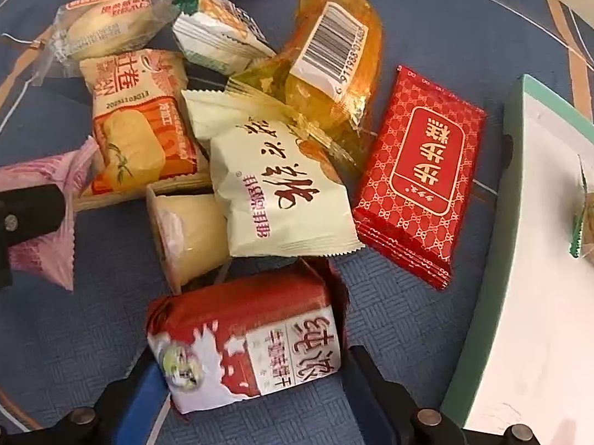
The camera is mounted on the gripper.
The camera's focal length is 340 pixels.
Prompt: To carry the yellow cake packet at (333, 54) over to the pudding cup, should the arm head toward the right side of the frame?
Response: no

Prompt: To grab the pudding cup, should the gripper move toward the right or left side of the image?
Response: left

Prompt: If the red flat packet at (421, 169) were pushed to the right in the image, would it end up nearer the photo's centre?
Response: no

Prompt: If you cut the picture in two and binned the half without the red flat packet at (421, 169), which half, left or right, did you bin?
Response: left

